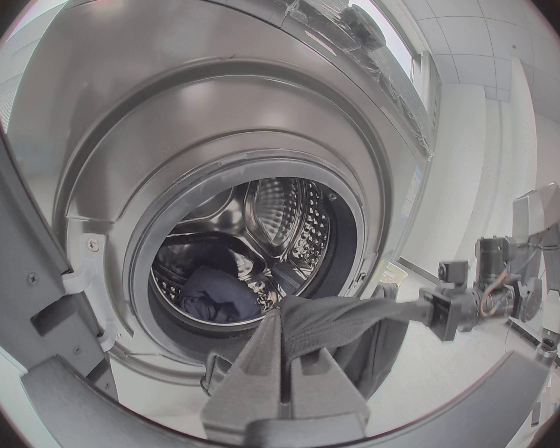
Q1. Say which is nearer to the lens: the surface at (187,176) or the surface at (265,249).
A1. the surface at (187,176)

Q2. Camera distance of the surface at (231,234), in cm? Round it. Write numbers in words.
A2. forty-five centimetres

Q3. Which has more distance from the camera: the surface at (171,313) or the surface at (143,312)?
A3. the surface at (171,313)

